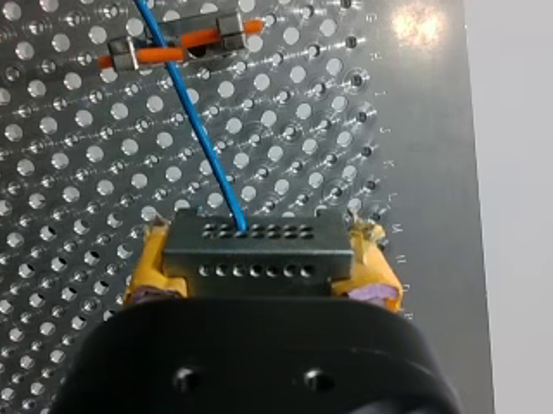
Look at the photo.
Given 10 cm, is the spot at pixel (166, 88) nearer the camera than that?
Answer:
No
What's the range from the camera to the spot at pixel (114, 263)?
Answer:
Estimated at 31.5 cm.
Compute the depth of the spot at pixel (305, 195) in camera coordinates.
Answer:
33.2 cm, roughly.
how far away is the spot at pixel (500, 161) from the camera in this shot
Answer:
Somewhere near 34.2 cm.
Distance of the spot at pixel (166, 88) relative to the spot at pixel (305, 195)?
Answer:
Straight line: 10.7 cm.
What's the distance from my viewpoint to the spot at pixel (381, 245)?
Answer:
The spot at pixel (381, 245) sits about 34.3 cm away.
Does the spot at pixel (234, 81) fall at a range of less than 40 cm from the camera?
Answer:
Yes
